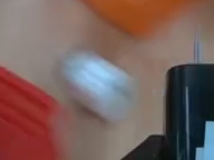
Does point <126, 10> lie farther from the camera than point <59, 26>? No
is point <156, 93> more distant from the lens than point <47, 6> No
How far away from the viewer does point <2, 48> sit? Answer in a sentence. Point <2, 48> lies at roughly 30.3 cm from the camera.
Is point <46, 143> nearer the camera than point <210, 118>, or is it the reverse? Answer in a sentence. Out of point <46, 143> and point <210, 118>, closest to the camera is point <210, 118>.
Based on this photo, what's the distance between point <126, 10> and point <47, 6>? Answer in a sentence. The estimated distance from point <47, 6> to point <126, 10> is 9.8 cm.
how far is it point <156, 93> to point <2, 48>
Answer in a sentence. distance from point <156, 93> to point <2, 48> is roughly 12.8 cm
